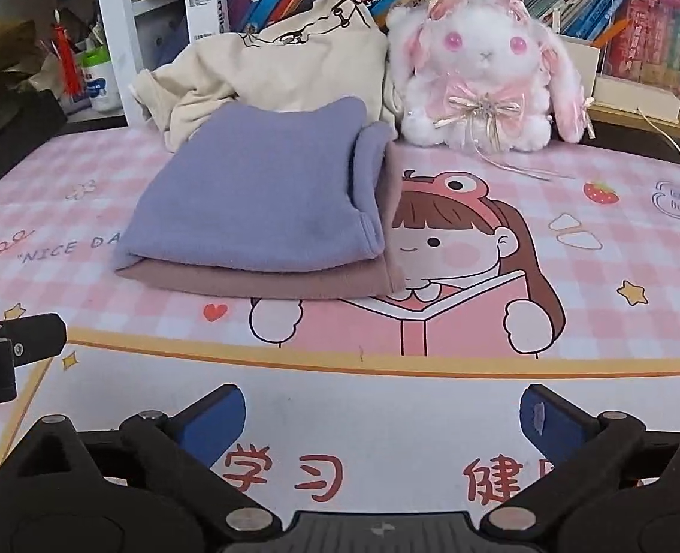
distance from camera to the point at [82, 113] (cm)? About 62.5 cm.
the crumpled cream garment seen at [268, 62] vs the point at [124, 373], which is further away The crumpled cream garment seen at [268, 62].
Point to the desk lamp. Not in the image.
